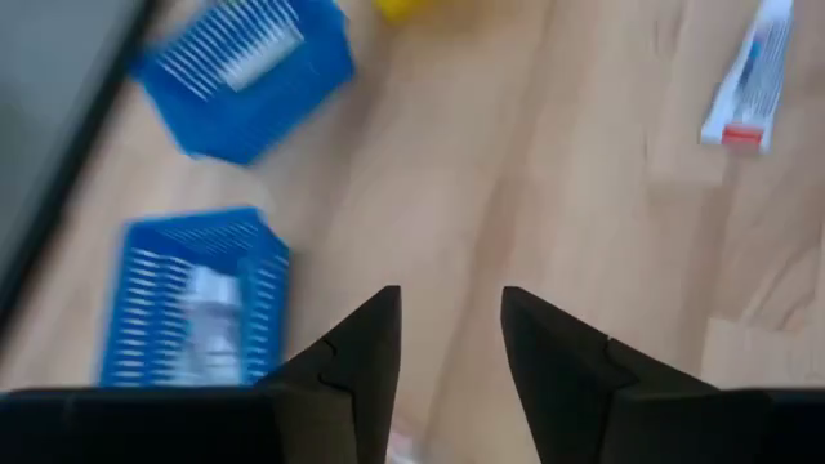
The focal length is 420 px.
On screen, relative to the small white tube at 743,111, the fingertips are lower.
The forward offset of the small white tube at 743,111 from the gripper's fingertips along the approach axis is 6.7 inches.
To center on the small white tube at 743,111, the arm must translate right.
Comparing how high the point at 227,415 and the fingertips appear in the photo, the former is lower.
